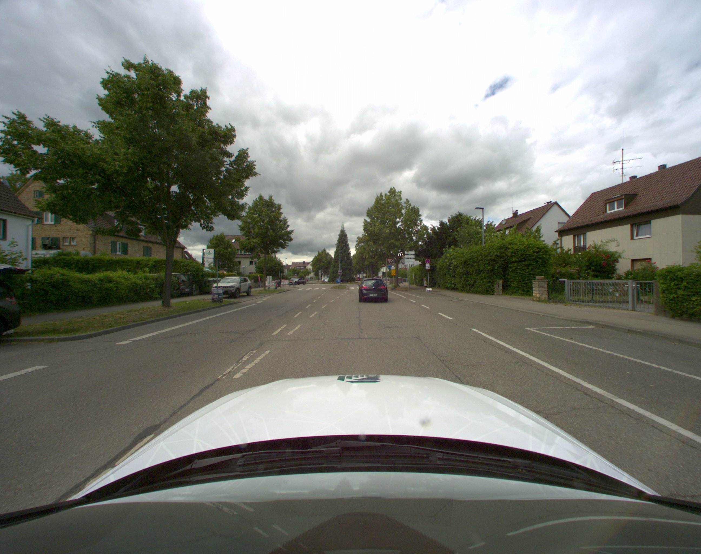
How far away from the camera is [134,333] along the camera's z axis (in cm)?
751

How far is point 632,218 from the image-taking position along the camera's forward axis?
70.0 ft

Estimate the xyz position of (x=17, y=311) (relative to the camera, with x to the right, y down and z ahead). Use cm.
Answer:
(-897, 94, 696)

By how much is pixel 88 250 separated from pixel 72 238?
2.26 m

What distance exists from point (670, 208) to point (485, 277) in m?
14.6

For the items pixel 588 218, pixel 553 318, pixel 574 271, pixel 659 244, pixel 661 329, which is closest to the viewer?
pixel 661 329

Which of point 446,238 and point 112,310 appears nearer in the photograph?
point 112,310

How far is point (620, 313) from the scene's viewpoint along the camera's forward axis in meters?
8.86

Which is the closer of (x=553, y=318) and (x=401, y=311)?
(x=553, y=318)

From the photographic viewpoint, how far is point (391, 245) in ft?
88.7

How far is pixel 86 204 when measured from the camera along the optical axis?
31.5 feet

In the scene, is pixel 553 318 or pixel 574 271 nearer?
pixel 553 318

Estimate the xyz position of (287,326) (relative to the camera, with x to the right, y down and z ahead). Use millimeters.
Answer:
(-2122, 1588, 8207)

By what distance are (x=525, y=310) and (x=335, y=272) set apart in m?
44.3

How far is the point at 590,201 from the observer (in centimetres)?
2790

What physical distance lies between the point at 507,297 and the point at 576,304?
372cm

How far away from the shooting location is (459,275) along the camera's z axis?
20828 millimetres

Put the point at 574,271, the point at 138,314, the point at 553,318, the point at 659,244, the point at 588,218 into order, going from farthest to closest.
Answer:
1. the point at 588,218
2. the point at 659,244
3. the point at 574,271
4. the point at 138,314
5. the point at 553,318

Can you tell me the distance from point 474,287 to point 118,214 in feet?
70.9

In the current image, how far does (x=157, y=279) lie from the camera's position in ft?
59.1

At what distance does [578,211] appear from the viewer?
28322mm

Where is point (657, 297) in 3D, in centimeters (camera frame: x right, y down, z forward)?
(919, 67, 797)

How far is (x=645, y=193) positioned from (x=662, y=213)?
153 inches
